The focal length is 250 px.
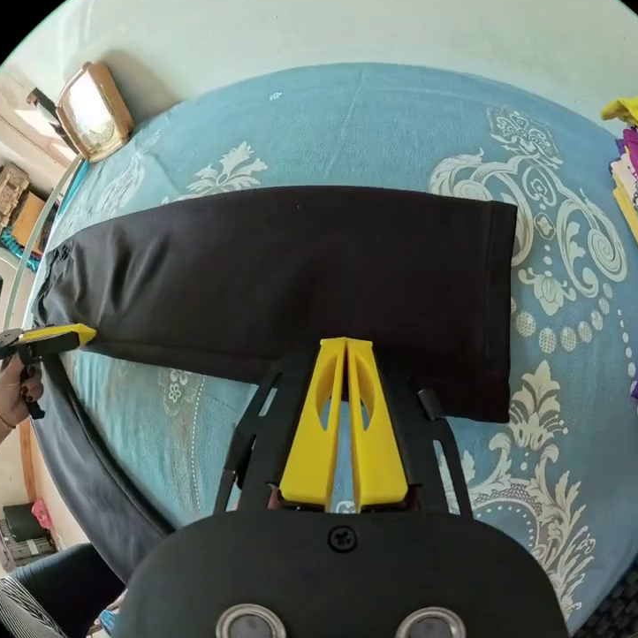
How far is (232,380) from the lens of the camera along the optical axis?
250 millimetres

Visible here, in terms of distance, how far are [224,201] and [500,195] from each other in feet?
1.158

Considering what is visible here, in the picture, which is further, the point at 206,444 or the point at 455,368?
the point at 206,444

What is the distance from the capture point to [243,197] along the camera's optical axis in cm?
30.6

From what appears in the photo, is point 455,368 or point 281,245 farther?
point 281,245

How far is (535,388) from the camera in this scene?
166 mm

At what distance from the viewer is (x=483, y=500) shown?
15.1 cm

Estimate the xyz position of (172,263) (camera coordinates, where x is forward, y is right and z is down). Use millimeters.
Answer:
(330, -215, -84)

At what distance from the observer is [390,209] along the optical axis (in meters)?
0.238

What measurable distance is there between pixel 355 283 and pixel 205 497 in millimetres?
293

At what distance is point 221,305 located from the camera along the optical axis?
0.277 m

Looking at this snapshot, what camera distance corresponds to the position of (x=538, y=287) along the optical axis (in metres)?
0.189

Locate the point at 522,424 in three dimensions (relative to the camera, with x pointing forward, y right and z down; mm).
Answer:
(160, 183, 91)

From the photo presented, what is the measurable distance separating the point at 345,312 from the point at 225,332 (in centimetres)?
13.4

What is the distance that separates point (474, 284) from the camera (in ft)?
0.650

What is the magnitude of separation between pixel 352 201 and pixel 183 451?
34.9 centimetres

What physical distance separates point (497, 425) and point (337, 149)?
381 millimetres

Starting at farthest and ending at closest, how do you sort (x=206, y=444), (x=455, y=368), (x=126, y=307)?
(x=126, y=307)
(x=206, y=444)
(x=455, y=368)

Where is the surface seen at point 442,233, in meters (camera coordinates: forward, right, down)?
(0.216, 0.118, -0.086)

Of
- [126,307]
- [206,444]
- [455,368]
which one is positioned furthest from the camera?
[126,307]

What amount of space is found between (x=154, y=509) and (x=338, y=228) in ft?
1.430

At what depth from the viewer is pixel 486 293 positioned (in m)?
0.193

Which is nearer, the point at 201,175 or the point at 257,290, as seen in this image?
the point at 257,290
